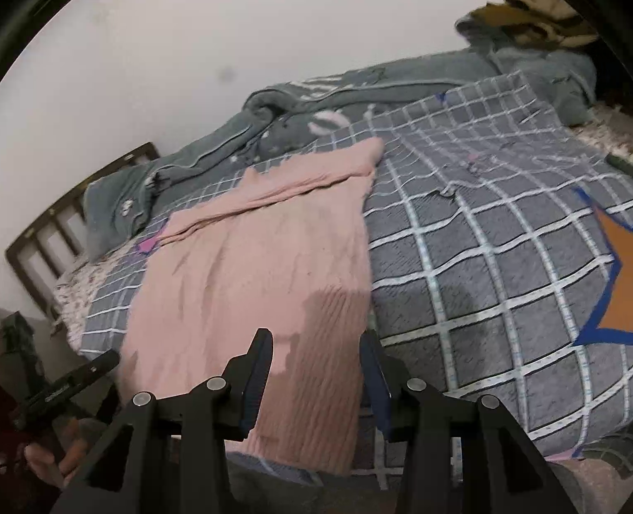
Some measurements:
Of the surface at <323, 184> and the surface at <320, 297>, which lies nearer to the camera?

The surface at <320, 297>.

ok so the surface at <505, 348> and the surface at <128, 107>, which one is further away from the camera in this shot

The surface at <128, 107>.

So how far away from us is the surface at <470, 220> in this picture?

15.7cm.

